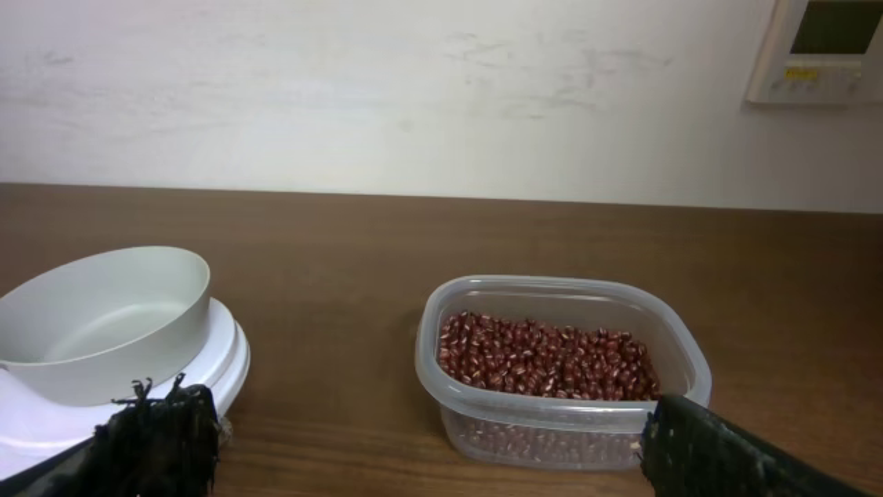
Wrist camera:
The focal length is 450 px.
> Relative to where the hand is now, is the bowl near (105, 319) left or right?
The bowl near (105, 319)? left.
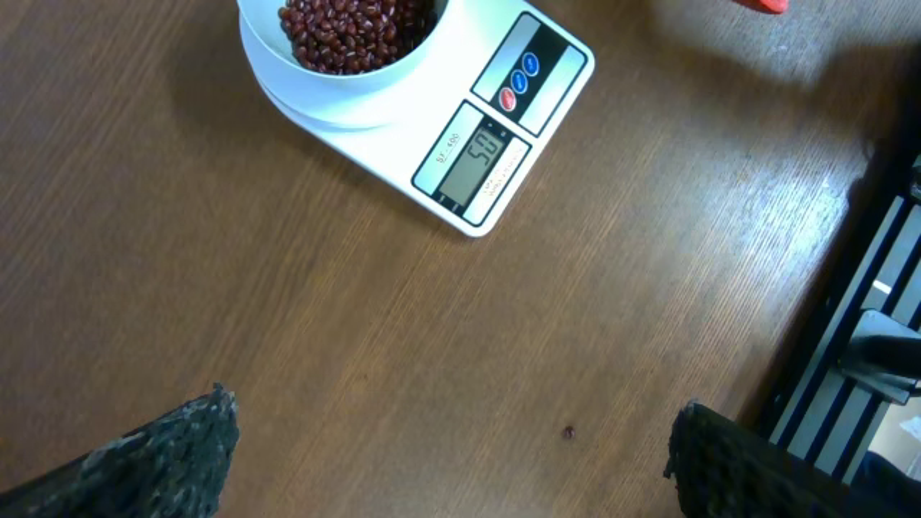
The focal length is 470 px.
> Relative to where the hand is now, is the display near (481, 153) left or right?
The display near (481, 153)? right.
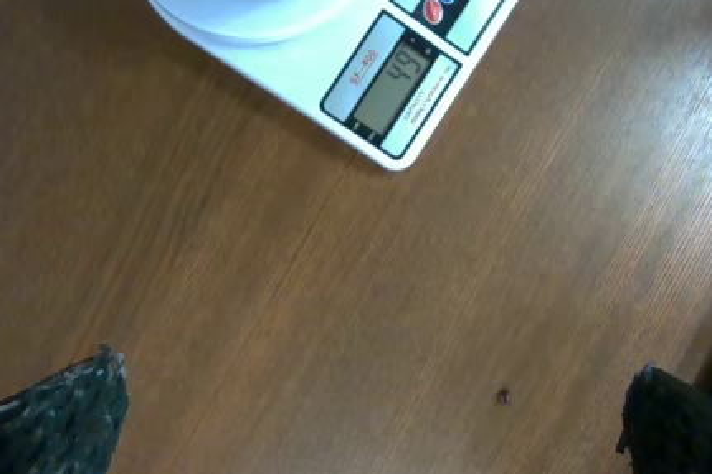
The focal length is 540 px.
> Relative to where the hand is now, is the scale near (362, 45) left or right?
The scale near (362, 45)? left.
